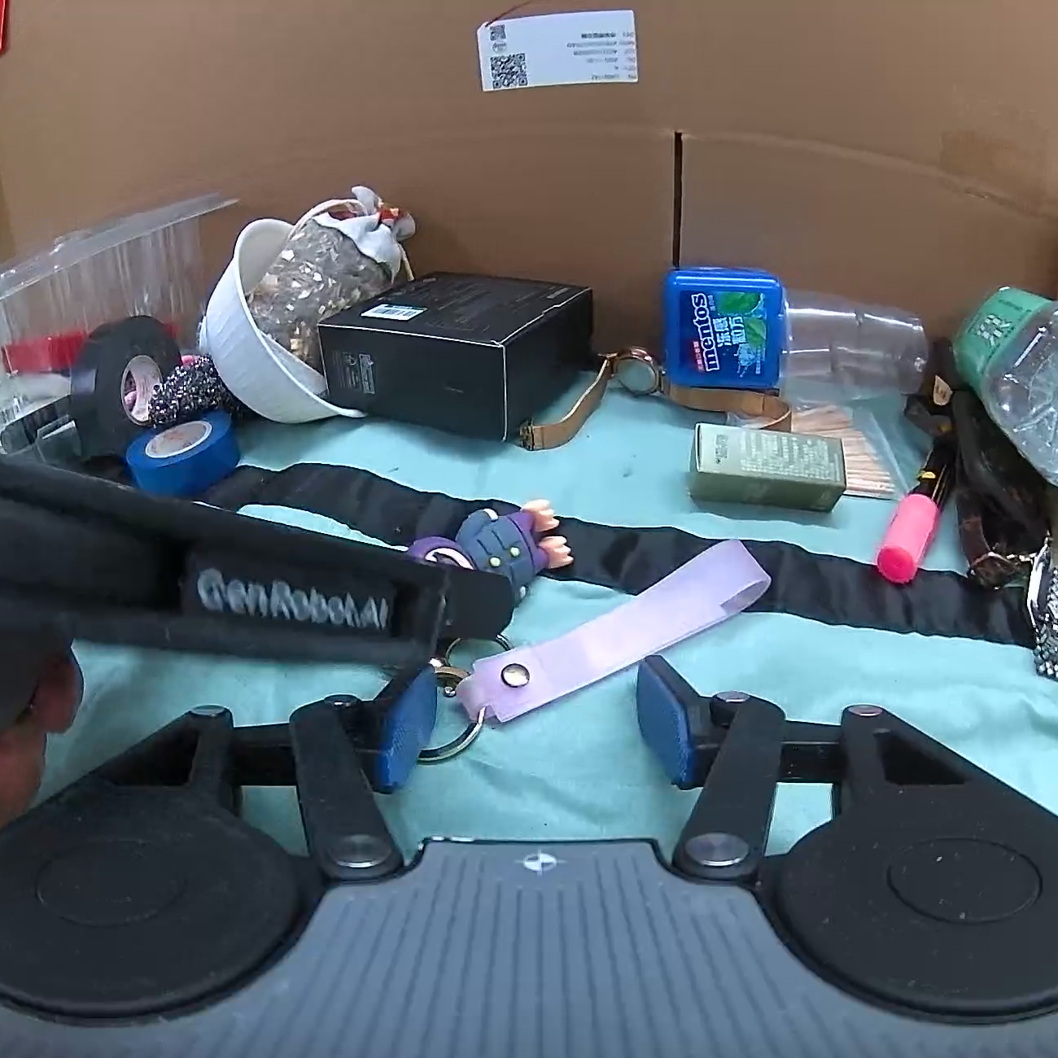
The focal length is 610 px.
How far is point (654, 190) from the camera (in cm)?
27.7
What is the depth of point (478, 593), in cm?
15.1
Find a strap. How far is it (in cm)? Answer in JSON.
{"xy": [723, 582], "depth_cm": 18.6}
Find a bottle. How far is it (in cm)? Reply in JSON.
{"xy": [1048, 376], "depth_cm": 15.4}
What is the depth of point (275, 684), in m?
0.166
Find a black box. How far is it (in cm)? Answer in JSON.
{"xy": [461, 354], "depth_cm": 24.1}
